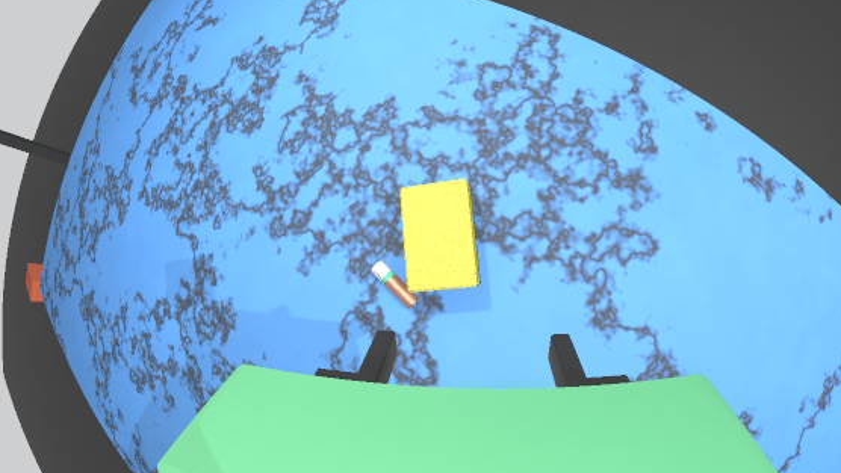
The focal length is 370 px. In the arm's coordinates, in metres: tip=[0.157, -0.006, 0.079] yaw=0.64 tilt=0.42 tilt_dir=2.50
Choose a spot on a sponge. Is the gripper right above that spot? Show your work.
Sponge: at (439, 236)
Going straight down, the gripper lands at: (498, 310)
Offset right in the picture ≈ -0.048 m
Offset up in the picture ≈ 0.062 m
Picture right, in the arm's axes = (cos(yaw), sin(yaw)) = (cos(0.64), sin(0.64)) = (0.802, 0.597)
Picture up, in the arm's axes = (-sin(yaw), cos(yaw)) = (-0.597, 0.802)
Move = offset right × picture right + offset up × picture up = -0.048 × (0.802, 0.597) + 0.062 × (-0.597, 0.802) = (-0.076, 0.021) m
Target = tip + move = (0.157, -0.006) + (-0.076, 0.021) = (0.081, 0.015) m
Distance to move = √((-0.076)² + 0.021²) = 0.079 m
Lined up (within 0.02 m)? 0.079 ≥ 0.02, so no
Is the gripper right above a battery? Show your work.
Battery: at (395, 284)
Going straight down, the gripper lands at: (498, 310)
Offset right in the picture ≈ -0.089 m
Offset up in the picture ≈ 0.020 m
Picture right, in the arm's axes = (cos(yaw), sin(yaw)) = (cos(0.64), sin(0.64)) = (0.802, 0.597)
Picture up, in the arm's axes = (-sin(yaw), cos(yaw)) = (-0.597, 0.802)
Move = offset right × picture right + offset up × picture up = -0.089 × (0.802, 0.597) + 0.020 × (-0.597, 0.802) = (-0.083, -0.037) m
Target = tip + move = (0.157, -0.006) + (-0.083, -0.037) = (0.074, -0.043) m
Distance to move = √((-0.083)² + (-0.037)²) = 0.091 m
Lined up (within 0.02 m)? 0.091 ≥ 0.02, so no
